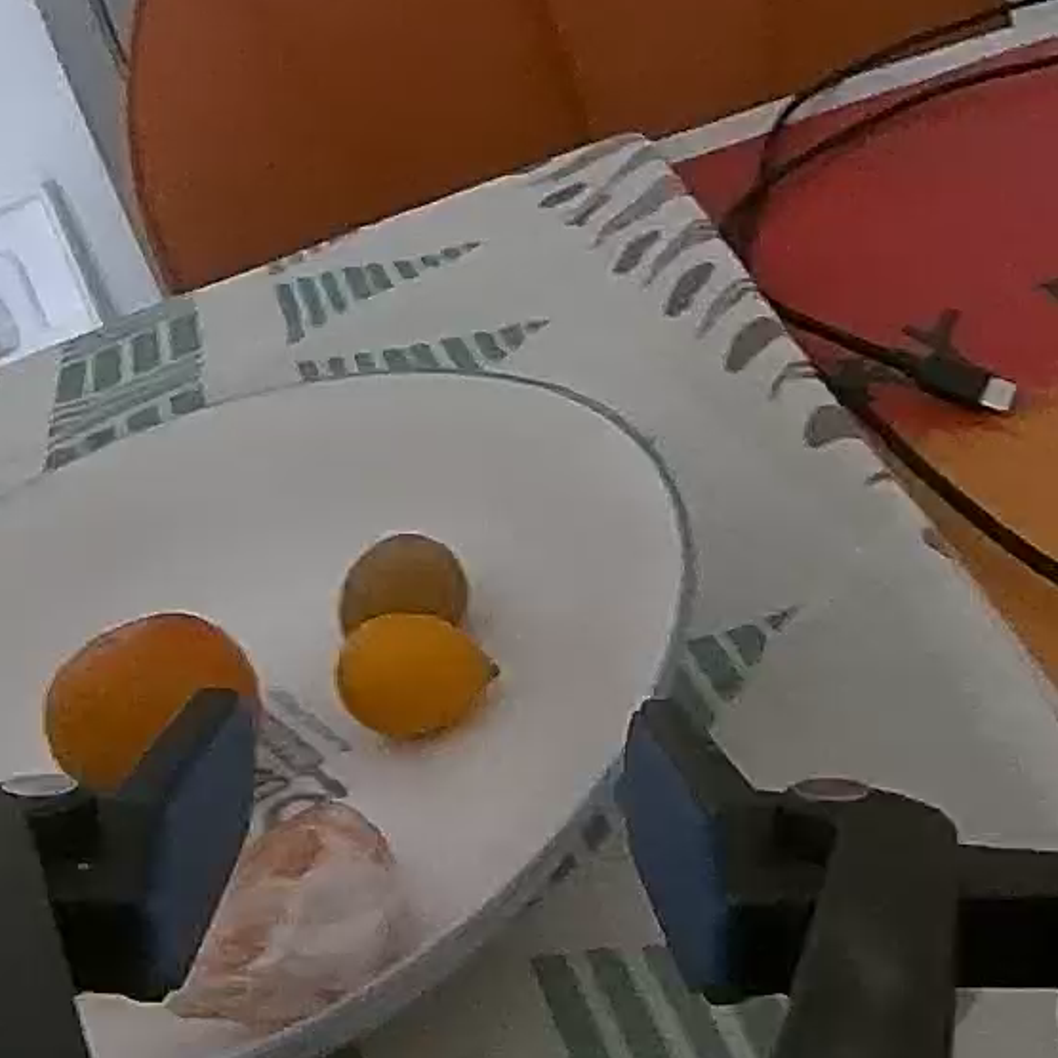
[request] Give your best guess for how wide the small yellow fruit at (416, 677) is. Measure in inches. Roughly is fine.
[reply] 1 in
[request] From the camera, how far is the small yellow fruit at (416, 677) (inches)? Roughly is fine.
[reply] 10 in
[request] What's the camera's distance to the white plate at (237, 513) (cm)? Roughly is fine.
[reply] 33 cm
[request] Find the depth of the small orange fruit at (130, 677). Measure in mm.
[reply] 259 mm
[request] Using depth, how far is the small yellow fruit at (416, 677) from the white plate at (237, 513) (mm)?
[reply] 86 mm
